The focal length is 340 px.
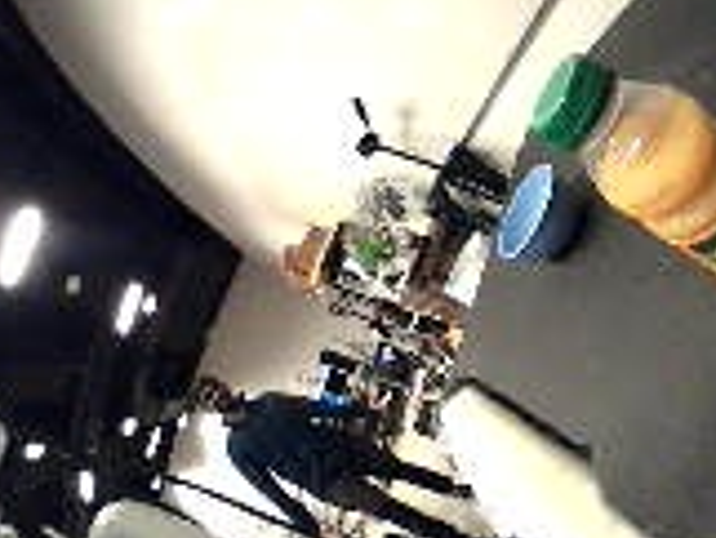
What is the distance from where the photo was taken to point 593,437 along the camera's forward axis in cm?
23.8

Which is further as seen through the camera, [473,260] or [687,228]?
[473,260]

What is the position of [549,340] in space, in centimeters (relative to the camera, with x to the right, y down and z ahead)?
(24.1, 9.4, 38.5)

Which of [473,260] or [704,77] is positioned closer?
[704,77]

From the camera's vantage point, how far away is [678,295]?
19.9 centimetres

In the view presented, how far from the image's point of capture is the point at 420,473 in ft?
5.15

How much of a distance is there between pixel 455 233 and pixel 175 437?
22.220 feet

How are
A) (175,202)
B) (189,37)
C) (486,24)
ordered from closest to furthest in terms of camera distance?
(486,24) < (189,37) < (175,202)

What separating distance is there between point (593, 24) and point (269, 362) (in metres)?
6.35

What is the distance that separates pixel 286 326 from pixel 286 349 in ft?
1.30

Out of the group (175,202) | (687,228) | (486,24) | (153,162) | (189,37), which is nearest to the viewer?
(687,228)

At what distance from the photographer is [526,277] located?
529 millimetres

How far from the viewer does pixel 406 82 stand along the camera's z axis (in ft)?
3.45

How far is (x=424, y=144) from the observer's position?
1327 millimetres

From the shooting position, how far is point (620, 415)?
217mm

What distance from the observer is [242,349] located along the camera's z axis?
6.20m

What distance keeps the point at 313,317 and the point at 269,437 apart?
4.80m

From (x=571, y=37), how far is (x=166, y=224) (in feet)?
16.39

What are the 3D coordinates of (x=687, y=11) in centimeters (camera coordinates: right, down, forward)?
(42.0, -36.7, 24.2)

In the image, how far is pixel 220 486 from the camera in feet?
18.13

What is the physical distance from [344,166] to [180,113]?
120.3cm

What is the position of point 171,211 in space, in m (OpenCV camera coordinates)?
(-2.587, -0.769, 4.496)

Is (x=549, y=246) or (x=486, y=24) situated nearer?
(x=549, y=246)
